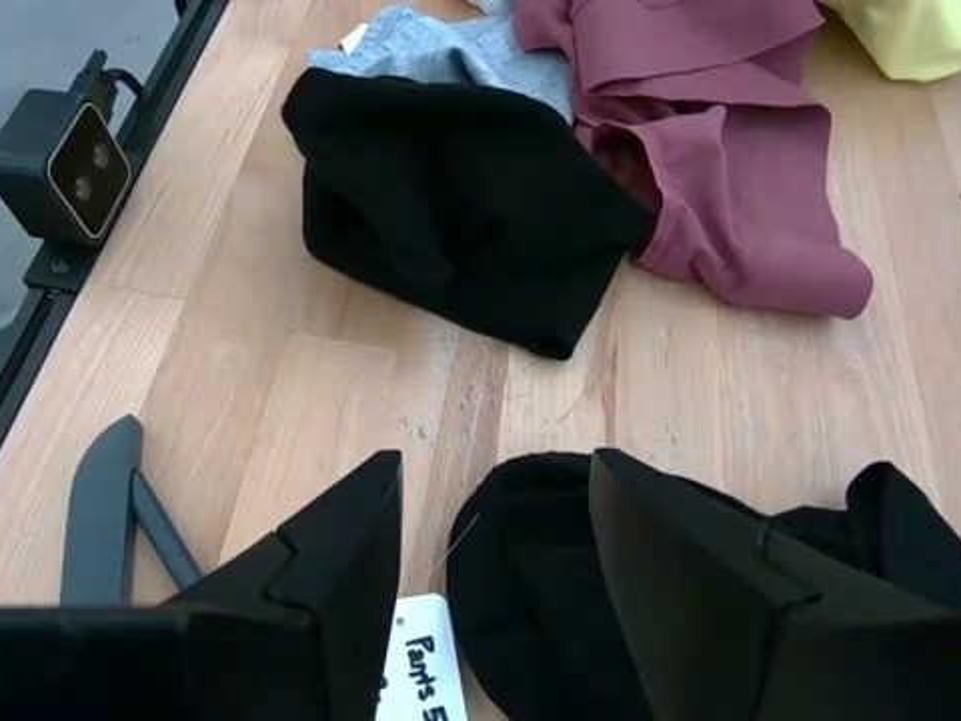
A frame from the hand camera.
What distance is the larger black cloth at x=539, y=581 from the robot's fingertips in cm? Tell me briefly. 10.9 centimeters, roughly.
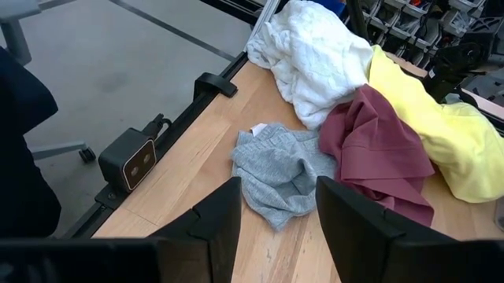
What distance is the maroon cloth at x=378, y=153 from the robot's fingertips in cm? Tell me briefly. 28.4 centimeters, roughly.
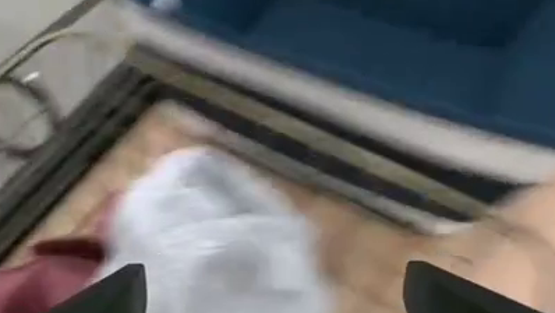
What distance is the maroon cloth at x=27, y=291 from the robot's fingertips in cm? Tell me briefly. 12.2 centimeters, roughly.
